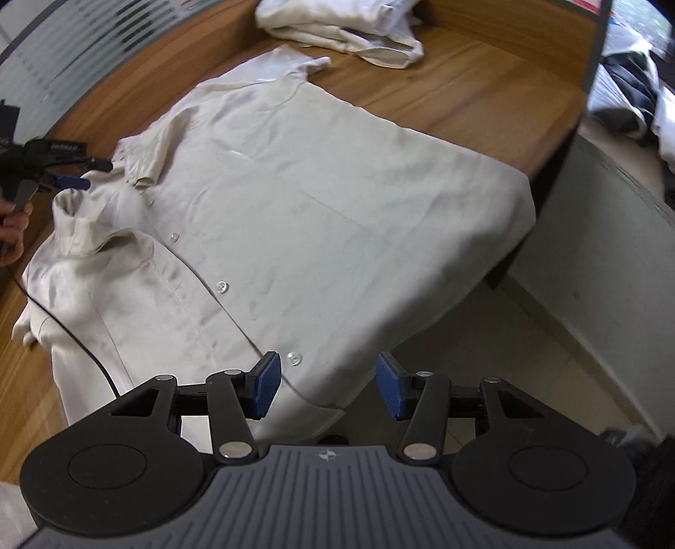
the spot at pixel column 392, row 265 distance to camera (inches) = 10
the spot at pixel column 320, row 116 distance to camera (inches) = 14
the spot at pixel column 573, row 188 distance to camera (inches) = 19
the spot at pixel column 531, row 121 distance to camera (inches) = 11
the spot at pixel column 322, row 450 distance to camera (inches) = 2
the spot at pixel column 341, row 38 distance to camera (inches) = 16
